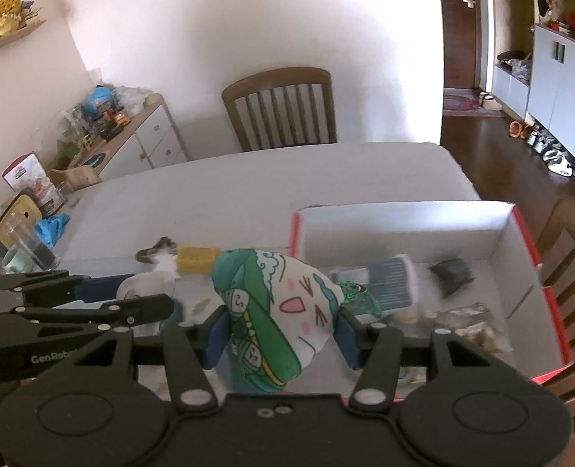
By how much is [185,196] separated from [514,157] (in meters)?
2.200

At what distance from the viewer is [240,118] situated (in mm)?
1215

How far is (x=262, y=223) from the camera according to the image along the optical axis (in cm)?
51.1

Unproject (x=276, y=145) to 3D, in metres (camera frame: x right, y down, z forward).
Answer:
(-0.053, -0.405, 1.326)

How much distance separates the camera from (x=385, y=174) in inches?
21.11

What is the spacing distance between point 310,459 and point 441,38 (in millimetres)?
1406

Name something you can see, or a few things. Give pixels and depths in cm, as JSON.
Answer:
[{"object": "cluttered sideboard", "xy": [104, 132], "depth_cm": 103.9}, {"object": "blue-grey packet", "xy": [386, 279], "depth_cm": 31.8}]

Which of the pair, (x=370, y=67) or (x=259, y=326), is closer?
(x=259, y=326)

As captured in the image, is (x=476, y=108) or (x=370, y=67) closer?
(x=370, y=67)

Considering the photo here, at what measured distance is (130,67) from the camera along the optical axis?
1096mm

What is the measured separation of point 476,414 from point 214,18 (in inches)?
52.97

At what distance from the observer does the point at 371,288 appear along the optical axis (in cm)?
31.5

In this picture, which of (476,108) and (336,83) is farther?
(476,108)

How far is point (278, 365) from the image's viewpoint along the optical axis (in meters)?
0.117

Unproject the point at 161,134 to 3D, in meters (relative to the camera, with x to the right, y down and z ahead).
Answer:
(-0.578, -0.460, 1.217)

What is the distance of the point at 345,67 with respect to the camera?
1.101m

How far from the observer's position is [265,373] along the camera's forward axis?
118 millimetres

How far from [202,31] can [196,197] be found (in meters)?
0.886
